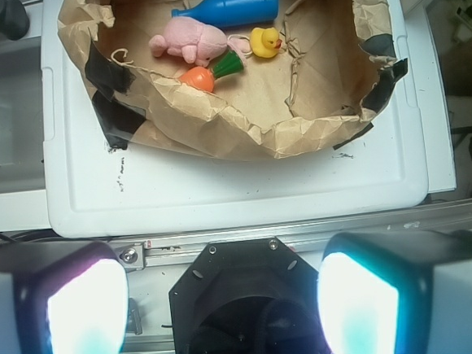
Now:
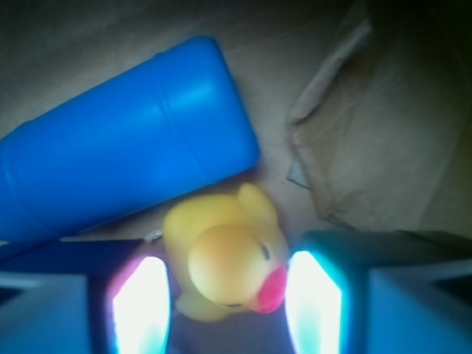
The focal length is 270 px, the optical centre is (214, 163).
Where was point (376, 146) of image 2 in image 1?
[303, 29]
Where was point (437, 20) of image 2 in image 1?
[328, 2]
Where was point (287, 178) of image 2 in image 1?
[280, 31]
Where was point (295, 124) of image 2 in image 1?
[285, 17]
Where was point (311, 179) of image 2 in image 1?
[286, 32]
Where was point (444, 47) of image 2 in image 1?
[328, 9]
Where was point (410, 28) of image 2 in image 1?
[320, 2]
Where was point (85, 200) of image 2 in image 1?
[238, 13]
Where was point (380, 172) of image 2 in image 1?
[303, 35]
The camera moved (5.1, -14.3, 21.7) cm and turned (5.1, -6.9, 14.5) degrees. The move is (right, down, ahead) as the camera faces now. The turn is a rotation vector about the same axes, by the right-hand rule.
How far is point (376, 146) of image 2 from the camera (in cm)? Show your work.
In image 1: (303, 29)
Lens distortion: too large to triangulate
Estimated depth ≈ 7.4 cm
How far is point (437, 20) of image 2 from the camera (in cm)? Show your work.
In image 1: (328, 2)
Lens distortion: too large to triangulate
Estimated depth ≈ 6.9 cm
